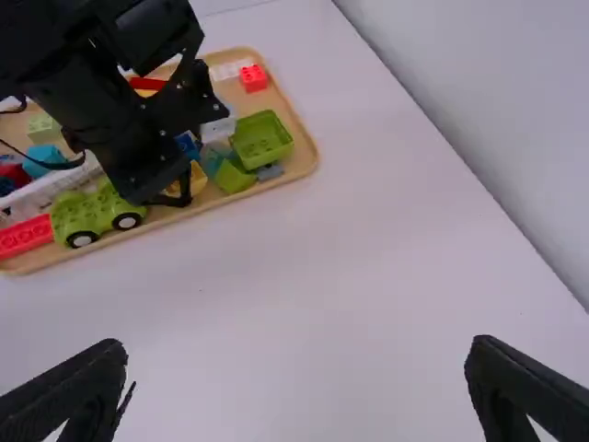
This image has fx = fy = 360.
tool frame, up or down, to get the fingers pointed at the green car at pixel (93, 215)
down
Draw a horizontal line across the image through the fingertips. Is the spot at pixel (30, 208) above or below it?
above
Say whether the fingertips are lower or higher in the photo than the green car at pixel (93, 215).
lower
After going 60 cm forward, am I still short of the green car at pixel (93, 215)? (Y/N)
N
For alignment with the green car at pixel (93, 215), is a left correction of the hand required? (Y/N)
Y
